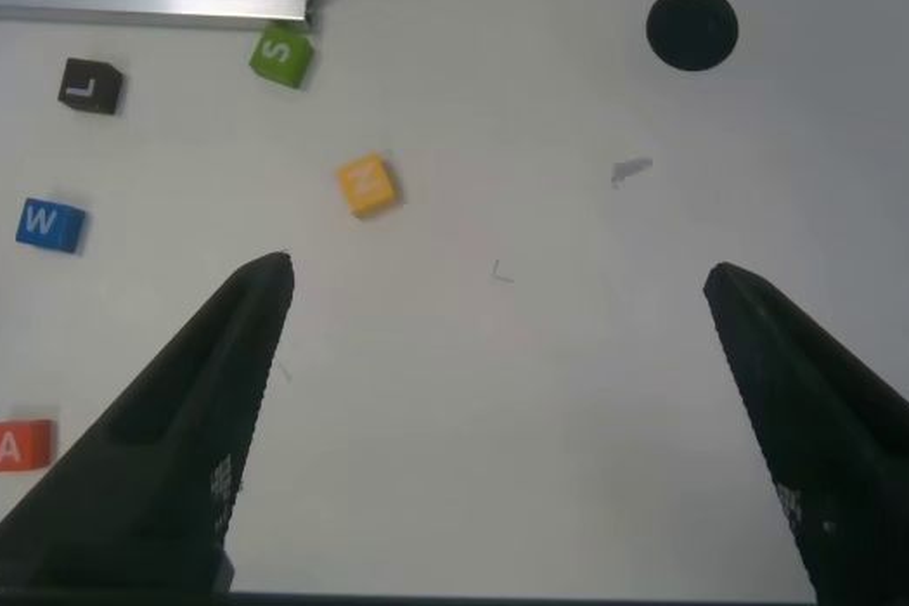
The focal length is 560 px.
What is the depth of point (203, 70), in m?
0.37
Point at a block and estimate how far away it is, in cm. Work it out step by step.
Location: (49, 231)
Opposite edges: (45, 246), (56, 202)
Size in pixels = √((56 − 45)² + (246 − 202)²) = 45 px
Real size ≈ 2.8 cm
Depth = focal length × real size ÷ size in pixels = 560 × 2.8 ÷ 45 = 34.8 cm
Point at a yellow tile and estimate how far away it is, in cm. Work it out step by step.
Location: (364, 180)
Opposite edges: (356, 161), (376, 209)
Size in pixels = √((376 − 356)² + (209 − 161)²) = 52 px
Real size ≈ 3.2 cm
Depth = focal length × real size ÷ size in pixels = 560 × 3.2 ÷ 52 = 34.5 cm
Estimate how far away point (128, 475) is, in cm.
7.7
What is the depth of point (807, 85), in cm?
35.6
